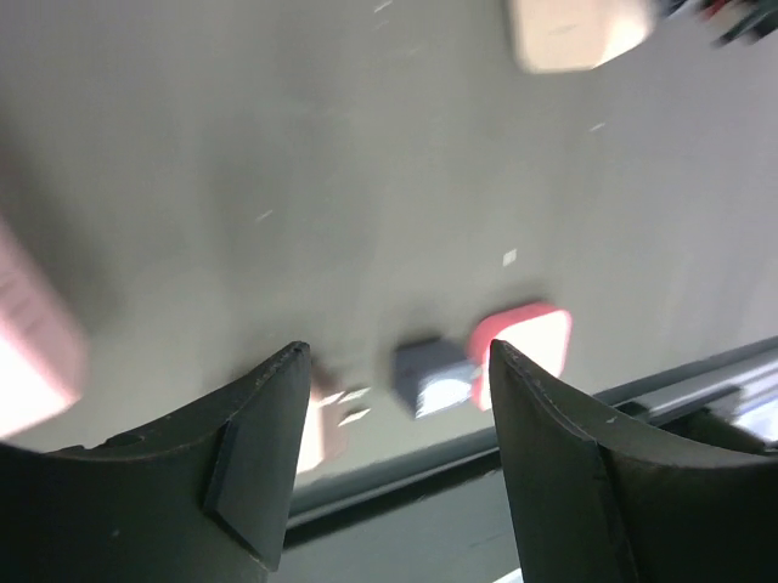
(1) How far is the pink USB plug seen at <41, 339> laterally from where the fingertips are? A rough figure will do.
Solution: Left: 103 millimetres.
